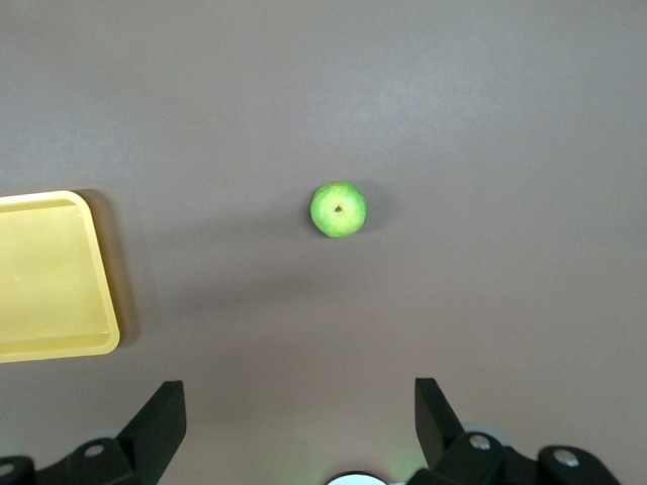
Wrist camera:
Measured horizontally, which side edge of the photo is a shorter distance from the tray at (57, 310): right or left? left
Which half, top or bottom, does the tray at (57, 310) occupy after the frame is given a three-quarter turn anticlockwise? top
